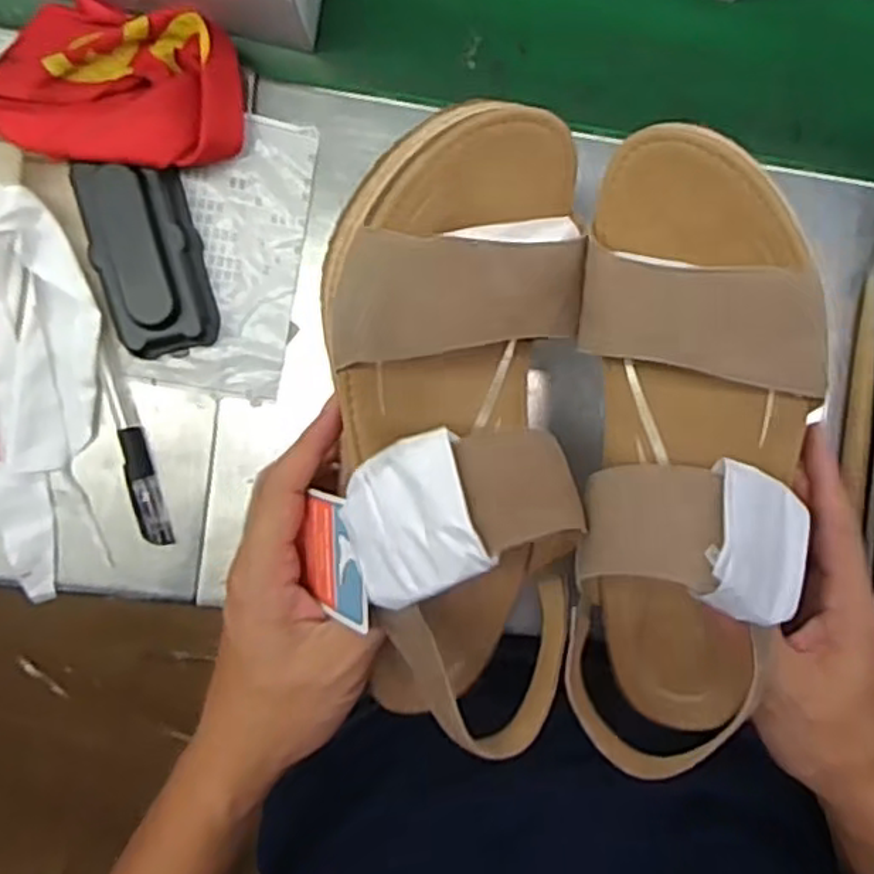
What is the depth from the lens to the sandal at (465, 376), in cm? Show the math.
Opposite edges: (469, 101), (469, 753)
Actual size across the line of sight ~ 24.6 cm
Apparent size = 753 - 101 = 652 px
Focal length ~ 820 px
Depth = focal length * actual size / apparent size = 820 * 24.6 / 652 = 30.9 cm
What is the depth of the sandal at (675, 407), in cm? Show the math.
Opposite edges: (704, 128), (679, 775)
Actual size across the line of sight ~ 24.5 cm
Apparent size = sqrt((704 - 679)**2 + (775 - 128)**2) = 647 px
Depth = focal length * actual size / apparent size = 820 * 24.5 / 647 = 31.1 cm
